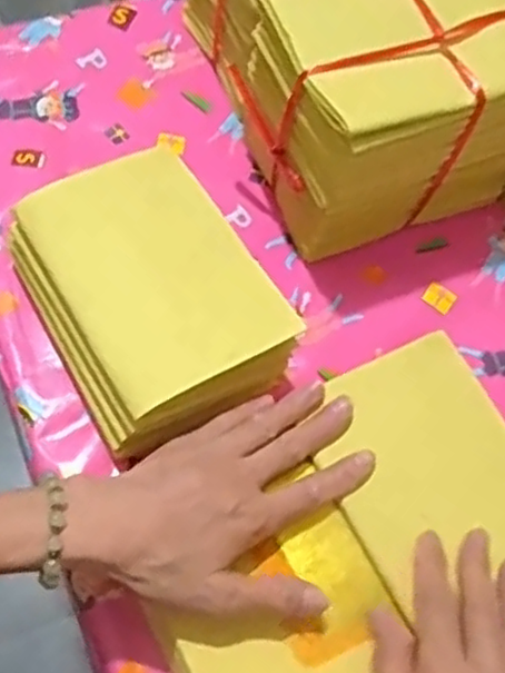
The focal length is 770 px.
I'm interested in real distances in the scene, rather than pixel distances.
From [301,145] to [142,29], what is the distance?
0.699 ft

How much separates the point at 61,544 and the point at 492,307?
358 mm

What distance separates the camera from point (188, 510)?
39.1cm

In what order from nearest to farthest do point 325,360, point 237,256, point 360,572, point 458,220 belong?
1. point 360,572
2. point 237,256
3. point 325,360
4. point 458,220

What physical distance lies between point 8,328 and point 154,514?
19.4 centimetres

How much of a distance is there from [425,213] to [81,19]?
0.31 metres

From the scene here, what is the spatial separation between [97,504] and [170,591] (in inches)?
2.18

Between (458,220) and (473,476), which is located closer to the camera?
(473,476)

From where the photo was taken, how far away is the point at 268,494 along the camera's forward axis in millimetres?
417

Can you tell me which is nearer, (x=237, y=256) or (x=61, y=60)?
(x=237, y=256)

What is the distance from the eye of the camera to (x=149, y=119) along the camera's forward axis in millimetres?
592

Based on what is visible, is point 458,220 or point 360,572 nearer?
point 360,572

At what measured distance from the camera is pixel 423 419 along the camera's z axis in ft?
1.57

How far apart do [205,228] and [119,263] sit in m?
0.06

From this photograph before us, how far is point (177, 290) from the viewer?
47.1 cm

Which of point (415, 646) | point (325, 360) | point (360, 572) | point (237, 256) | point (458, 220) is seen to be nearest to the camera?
point (415, 646)

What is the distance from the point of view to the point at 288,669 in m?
0.40

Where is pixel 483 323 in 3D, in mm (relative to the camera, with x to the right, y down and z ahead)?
(160, -9, 562)

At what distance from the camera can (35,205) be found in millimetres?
470

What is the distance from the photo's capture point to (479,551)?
1.408 ft

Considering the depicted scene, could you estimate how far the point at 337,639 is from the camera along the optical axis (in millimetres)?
413

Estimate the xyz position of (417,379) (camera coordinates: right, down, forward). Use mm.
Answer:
(100, 27, 485)

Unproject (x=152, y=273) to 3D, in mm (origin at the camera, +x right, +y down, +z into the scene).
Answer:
(-62, -39, 474)
